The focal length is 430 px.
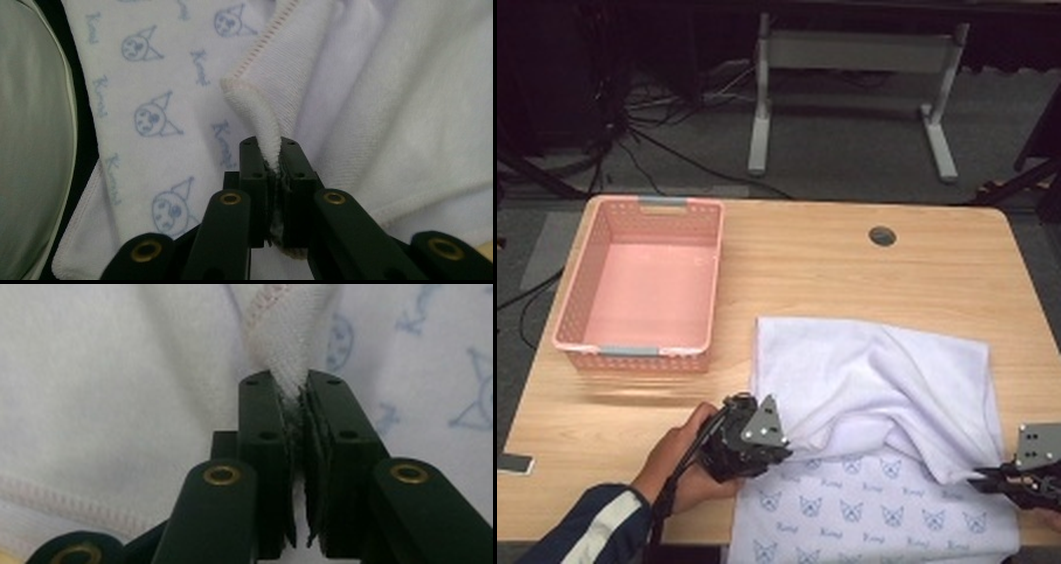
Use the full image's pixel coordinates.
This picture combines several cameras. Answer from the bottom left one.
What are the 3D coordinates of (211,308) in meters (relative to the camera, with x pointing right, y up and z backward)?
(-0.011, 0.037, -0.136)

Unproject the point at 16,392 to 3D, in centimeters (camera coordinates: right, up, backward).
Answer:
(-7.5, 1.0, -14.2)

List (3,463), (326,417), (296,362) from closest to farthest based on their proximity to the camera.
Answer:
(326,417)
(296,362)
(3,463)

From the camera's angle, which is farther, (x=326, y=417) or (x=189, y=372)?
(x=189, y=372)

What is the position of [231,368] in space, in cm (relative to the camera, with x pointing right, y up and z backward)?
(-0.4, 1.7, -13.0)

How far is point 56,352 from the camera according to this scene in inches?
5.72

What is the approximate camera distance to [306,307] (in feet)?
0.394

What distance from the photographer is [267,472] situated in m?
0.083

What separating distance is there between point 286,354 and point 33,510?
3.49 inches

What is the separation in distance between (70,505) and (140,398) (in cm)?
3.8

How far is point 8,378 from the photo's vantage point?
0.474 ft

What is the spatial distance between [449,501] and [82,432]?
0.109m

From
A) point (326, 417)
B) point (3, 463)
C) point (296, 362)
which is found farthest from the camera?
point (3, 463)

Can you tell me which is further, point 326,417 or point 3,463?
point 3,463

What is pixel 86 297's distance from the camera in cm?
15.1

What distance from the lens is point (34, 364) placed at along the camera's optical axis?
0.476ft

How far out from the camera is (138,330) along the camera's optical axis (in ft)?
0.476

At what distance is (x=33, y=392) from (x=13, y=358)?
16mm

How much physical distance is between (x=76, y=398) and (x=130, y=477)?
34mm

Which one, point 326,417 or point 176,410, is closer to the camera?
point 326,417

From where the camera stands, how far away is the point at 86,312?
149 mm

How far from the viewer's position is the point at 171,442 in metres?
0.131

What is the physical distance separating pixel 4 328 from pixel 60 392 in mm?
36
